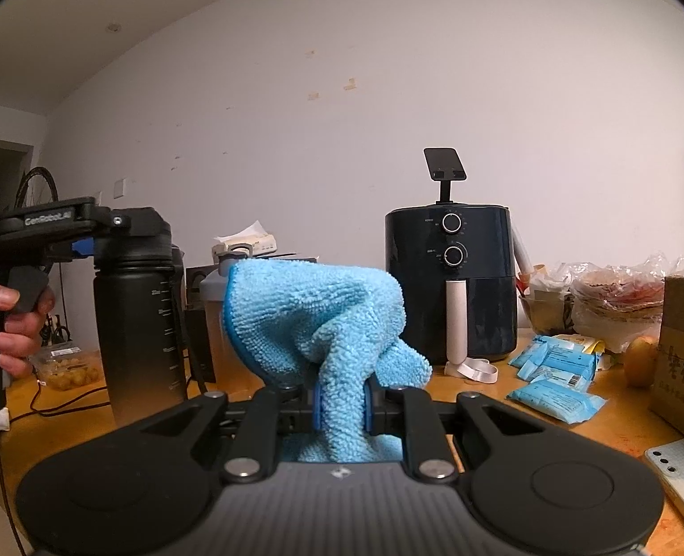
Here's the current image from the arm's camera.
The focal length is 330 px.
- is the spot at <99, 234> nearer to camera compared to the bottle @ <137, 318>
(Y/N)
- Y.
- How far into the scene is the spot at <206, 351>, counting from the camera? Reply in plain English.
- From the viewpoint of this photo, the spot at <206, 351> is 50.7 cm away.
- i need the depth for the spot at <328, 519>
Reply in plain English.
- From the lens, the spot at <328, 519> is about 4.2 cm away.
- What distance is the spot at <288, 187> from the camera at? Reply in plain English.
- From where the picture was taken, the spot at <288, 187> is about 110.6 cm away.
- From the camera, how far is the spot at <238, 547>? Reply in plain English.
- Relative to the camera, the spot at <238, 547> sits at a depth of 3.4 cm.
